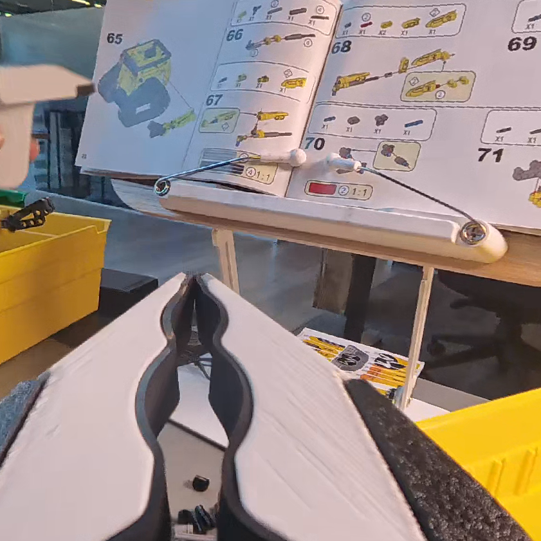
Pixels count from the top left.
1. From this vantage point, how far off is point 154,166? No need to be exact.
The estimated depth of point 154,166 from the camera is 36cm.
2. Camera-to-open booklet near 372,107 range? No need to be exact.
The distance between the camera and the open booklet near 372,107 comes out to 32cm.
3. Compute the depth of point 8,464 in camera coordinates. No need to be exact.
From the lens, point 8,464 is about 7cm away.
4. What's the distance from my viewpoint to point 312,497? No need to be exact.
From the viewpoint of this photo, point 312,497 is 7cm away.
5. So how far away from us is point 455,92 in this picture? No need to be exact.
The depth of point 455,92 is 31cm.
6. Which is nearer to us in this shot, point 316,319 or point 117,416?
Out of point 316,319 and point 117,416, closest to the camera is point 117,416.
